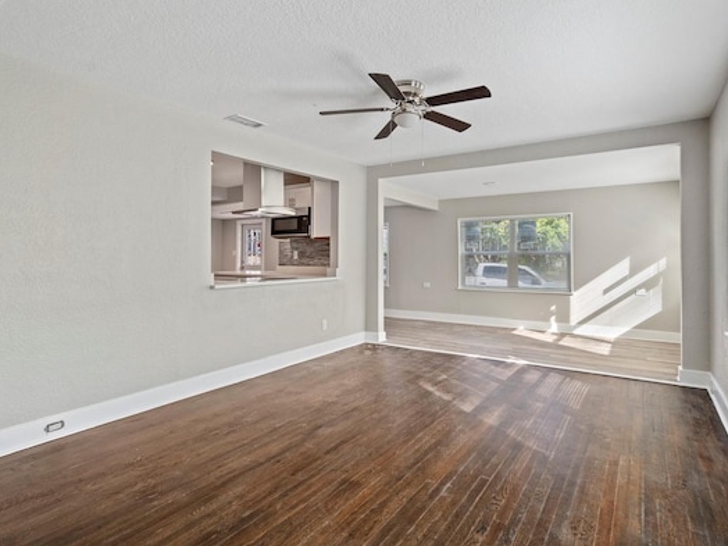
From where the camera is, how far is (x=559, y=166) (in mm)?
4978

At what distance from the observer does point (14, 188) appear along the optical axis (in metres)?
2.88

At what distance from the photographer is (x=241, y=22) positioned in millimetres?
2402

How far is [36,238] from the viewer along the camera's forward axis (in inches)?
118

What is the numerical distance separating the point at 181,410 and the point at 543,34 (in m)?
3.92

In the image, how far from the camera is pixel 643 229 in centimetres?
603

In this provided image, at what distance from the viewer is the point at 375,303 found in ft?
19.9

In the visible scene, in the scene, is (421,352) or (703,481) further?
(421,352)

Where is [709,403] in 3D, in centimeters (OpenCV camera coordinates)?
(304, 115, 335)

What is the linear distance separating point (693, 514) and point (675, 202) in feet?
17.7

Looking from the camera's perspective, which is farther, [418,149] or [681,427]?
[418,149]

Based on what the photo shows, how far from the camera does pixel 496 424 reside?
308 cm

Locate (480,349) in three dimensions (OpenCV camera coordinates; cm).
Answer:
(165, 107, 558)

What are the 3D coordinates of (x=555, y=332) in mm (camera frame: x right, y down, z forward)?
(3342, 1033, 6785)

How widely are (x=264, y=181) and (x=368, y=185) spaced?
5.02ft

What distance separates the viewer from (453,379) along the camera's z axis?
4.23 m

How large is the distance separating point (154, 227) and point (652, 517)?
13.2 feet

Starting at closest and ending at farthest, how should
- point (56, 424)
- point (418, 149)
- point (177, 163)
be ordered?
point (56, 424) → point (177, 163) → point (418, 149)

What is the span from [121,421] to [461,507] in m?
2.73

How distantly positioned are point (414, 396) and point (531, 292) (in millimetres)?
4395

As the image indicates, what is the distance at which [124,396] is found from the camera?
3.46m

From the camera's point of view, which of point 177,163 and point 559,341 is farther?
point 559,341

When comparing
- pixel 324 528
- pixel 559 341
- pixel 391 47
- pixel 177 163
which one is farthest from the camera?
pixel 559 341
